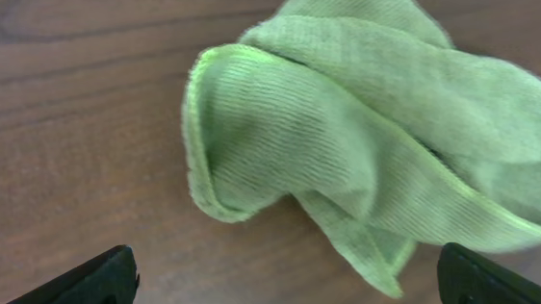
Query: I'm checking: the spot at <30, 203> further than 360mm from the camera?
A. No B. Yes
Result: A
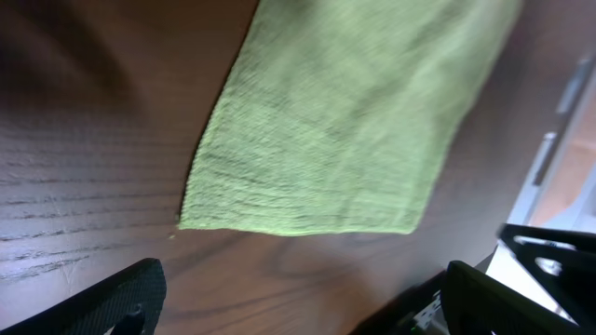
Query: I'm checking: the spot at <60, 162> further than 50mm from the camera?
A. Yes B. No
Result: A
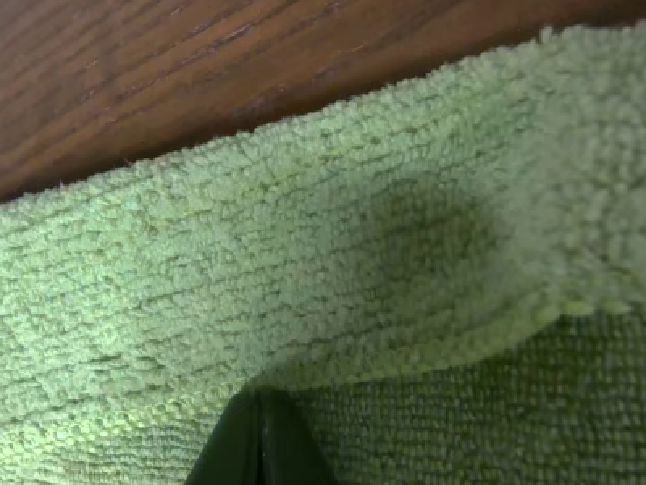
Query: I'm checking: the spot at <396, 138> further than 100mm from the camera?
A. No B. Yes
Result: A
